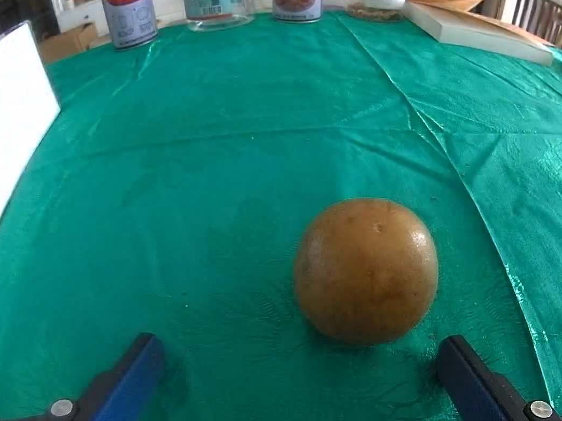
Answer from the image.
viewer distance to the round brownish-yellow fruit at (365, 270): 8.6 centimeters
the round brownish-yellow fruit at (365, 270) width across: 4.3 centimeters
